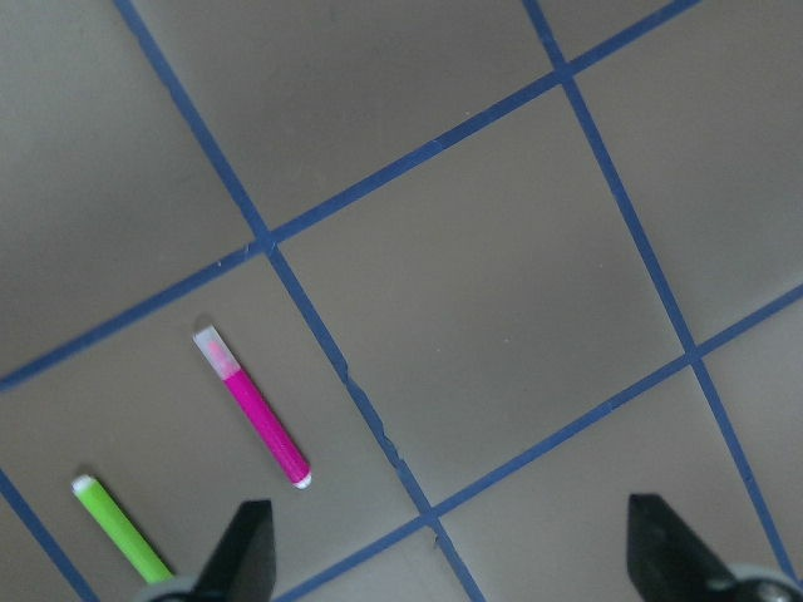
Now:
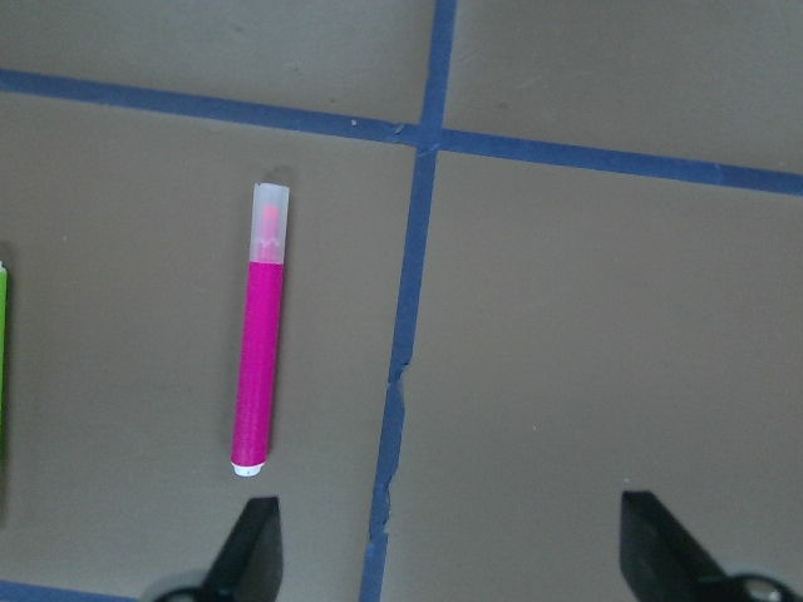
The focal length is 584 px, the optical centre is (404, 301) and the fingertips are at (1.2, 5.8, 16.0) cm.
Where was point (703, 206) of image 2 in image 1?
[442, 169]
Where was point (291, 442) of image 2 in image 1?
[316, 451]
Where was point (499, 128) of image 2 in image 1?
[301, 208]
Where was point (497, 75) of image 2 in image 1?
[279, 179]
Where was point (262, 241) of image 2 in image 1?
[220, 364]
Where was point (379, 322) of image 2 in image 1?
[316, 358]
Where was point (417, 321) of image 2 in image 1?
[335, 342]
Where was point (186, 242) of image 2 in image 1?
[176, 392]
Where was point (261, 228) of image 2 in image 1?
[214, 358]
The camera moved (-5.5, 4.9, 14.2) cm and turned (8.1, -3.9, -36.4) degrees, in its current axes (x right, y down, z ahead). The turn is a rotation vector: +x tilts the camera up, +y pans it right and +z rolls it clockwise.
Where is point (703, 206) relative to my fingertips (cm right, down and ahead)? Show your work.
Match in image 1: (442, 169)
Lens distortion: small
With the camera's turn undone = (442, 169) rotated by (-8.1, 3.9, 36.4) degrees = (524, 307)
Disparity in x = 524 − 703 = -179 px
Pixels from centre = 524 − 404 = 120 px
Depth = (focal length × move right − pixels from centre × move ahead) / disparity = (584 × (-5.5) − 120 × 14.2) / (-179) = (-3212 − 1704) / (-179) = -4916 / (-179) = 27.5 cm
Right of the camera = (x − centre x) × depth / focal length = (703 − 404) × 27.5 / 584 = 14.1 cm
Down from the camera = (y − centre y) × depth / focal length = (206 − 301) × 27.5 / 584 = -4.5 cm
From the fingertips = (right, down, depth) − fingertips = (14.1, -4.5, 27.5) − (1.2, 5.8, 16.0) = (12.9, -10.3, 11.5) cm
If I closed now, would that point be between the fingertips? no
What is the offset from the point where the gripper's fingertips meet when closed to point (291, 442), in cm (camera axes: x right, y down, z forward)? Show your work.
Match in image 1: (316, 451)
Lens distortion: small
With the camera's turn undone = (316, 451) rotated by (-8.1, 3.9, 36.4) degrees = (252, 462)
Disparity in x = 252 − 291 = -39 px
Pixels from centre = 252 − 404 = -152 px
Depth = (focal length × move right − pixels from centre × move ahead) / disparity = (584 × (-5.5) − (-152) × 14.2) / (-39) = (-3212 − (-2158.4)) / (-39) = -1053.6 / (-39) = 27.0 cm
Right of the camera = (x − centre x) × depth / focal length = (291 − 404) × 27.0 / 584 = -5.2 cm
Down from the camera = (y − centre y) × depth / focal length = (442 − 301) × 27.0 / 584 = 6.5 cm
From the fingertips = (right, down, depth) − fingertips = (-5.2, 6.5, 27.0) − (1.2, 5.8, 16.0) = (-6.4, 0.7, 11.0) cm
If I closed now, would that point be between the fingertips? no
